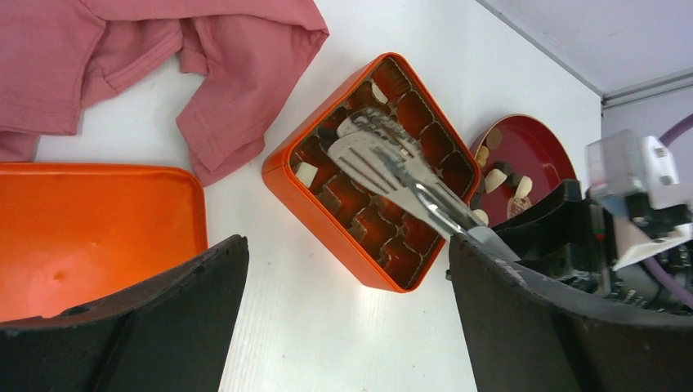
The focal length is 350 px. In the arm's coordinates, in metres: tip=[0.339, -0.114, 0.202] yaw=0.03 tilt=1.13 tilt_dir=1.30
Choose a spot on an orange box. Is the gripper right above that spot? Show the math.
Orange box: at (286, 175)
Spot straight below the gripper: (234, 248)
Offset right in the picture ≈ 0.027 m
Offset up in the picture ≈ 0.057 m
Picture right, in the arm's axes = (cos(yaw), sin(yaw)) = (cos(0.03), sin(0.03)) = (1.000, 0.030)
Picture up, in the arm's axes = (-sin(yaw), cos(yaw)) = (-0.030, 1.000)
Move = offset right × picture right + offset up × picture up = 0.027 × (1.000, 0.030) + 0.057 × (-0.030, 1.000) = (0.025, 0.058) m
Goal = tip + move = (0.339, -0.114) + (0.025, 0.058) = (0.364, -0.056) m
Distance to move = √(0.025² + 0.058²) = 0.063 m
Lined up (within 0.02 m)? 0.063 ≥ 0.02, so no
